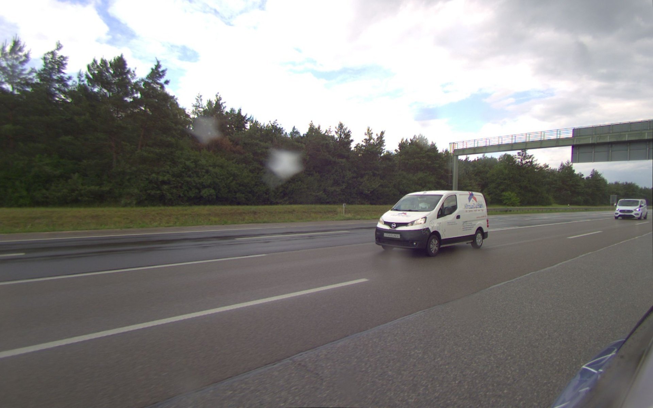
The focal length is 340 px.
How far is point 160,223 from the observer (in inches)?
831

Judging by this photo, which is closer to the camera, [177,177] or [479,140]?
[177,177]

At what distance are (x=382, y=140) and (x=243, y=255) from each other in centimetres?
3877

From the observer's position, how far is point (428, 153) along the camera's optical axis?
2006 inches

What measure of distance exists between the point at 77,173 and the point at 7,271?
22.9 m

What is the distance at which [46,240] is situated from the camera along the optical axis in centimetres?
1164

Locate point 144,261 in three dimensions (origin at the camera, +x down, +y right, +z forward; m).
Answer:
(1.40, -4.17, 7.93)

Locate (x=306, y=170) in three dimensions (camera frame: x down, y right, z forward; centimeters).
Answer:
(-329, -185, 3947)

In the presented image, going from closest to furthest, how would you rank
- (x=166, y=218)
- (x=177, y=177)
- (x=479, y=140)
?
(x=166, y=218) < (x=177, y=177) < (x=479, y=140)

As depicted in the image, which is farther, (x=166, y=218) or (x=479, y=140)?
(x=479, y=140)

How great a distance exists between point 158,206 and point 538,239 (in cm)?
2329

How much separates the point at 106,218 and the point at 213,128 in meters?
21.6

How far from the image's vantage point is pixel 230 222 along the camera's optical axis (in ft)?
69.3

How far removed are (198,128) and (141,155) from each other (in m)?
19.7

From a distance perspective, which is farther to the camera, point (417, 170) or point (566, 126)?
point (417, 170)

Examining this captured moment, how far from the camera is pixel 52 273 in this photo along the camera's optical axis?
265 inches

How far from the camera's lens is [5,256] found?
8330mm

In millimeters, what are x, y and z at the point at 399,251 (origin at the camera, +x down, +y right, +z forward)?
(1441, 2242, 9815)

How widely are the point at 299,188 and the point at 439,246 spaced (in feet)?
85.6

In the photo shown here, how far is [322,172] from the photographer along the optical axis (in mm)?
40625

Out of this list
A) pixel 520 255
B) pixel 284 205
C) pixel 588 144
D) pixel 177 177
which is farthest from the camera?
pixel 588 144

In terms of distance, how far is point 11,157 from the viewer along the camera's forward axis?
21.8 m

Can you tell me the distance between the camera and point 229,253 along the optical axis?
9.35 metres
